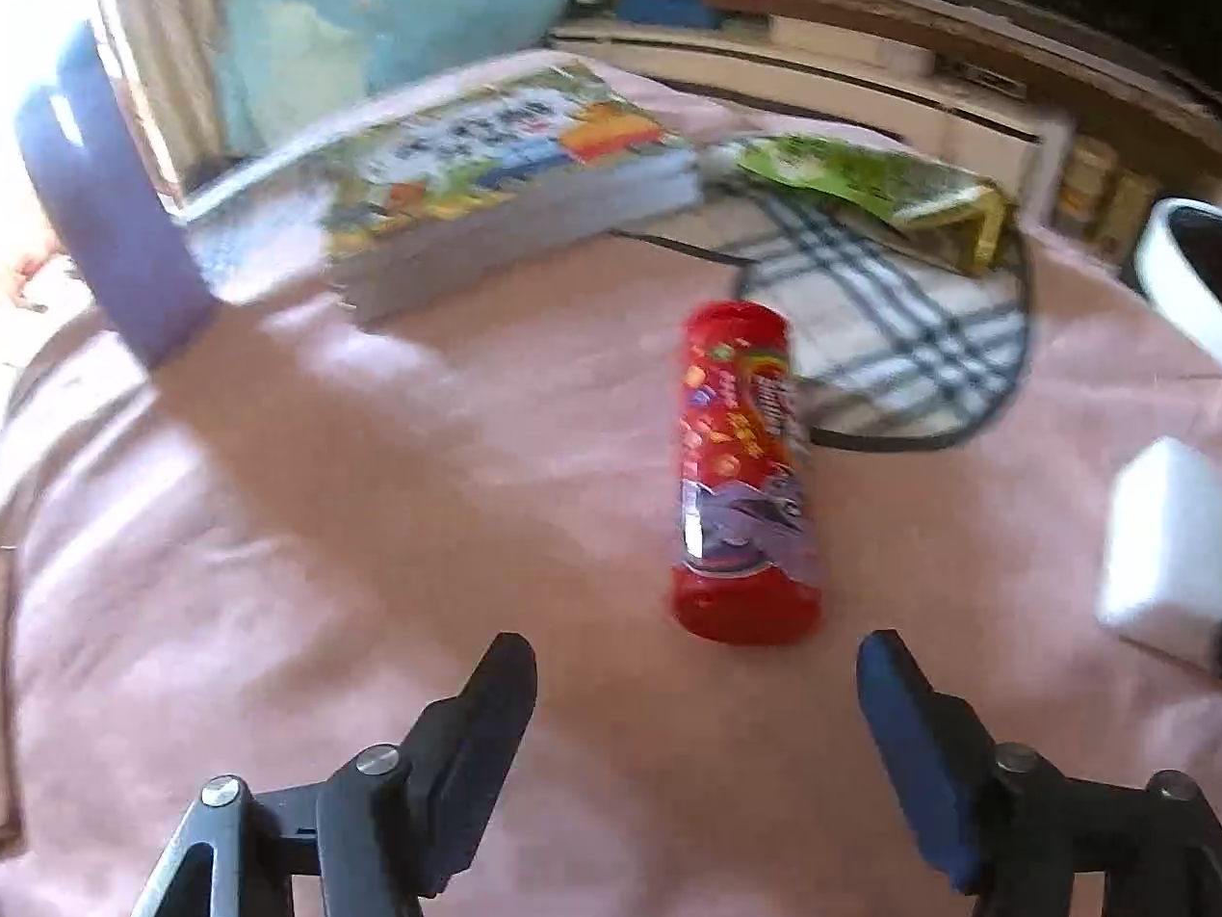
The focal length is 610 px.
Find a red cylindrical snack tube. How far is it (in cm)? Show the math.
Location: (746, 484)
Opposite edges: (679, 472), (800, 472)
Apparent size = 800 - 679 = 121 px
Real size ≈ 2.7 cm
Depth = focal length · real size / apparent size = 610 · 2.7 / 121 = 13.6 cm
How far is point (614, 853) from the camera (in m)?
0.107
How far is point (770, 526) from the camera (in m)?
0.125
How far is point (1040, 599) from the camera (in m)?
0.134
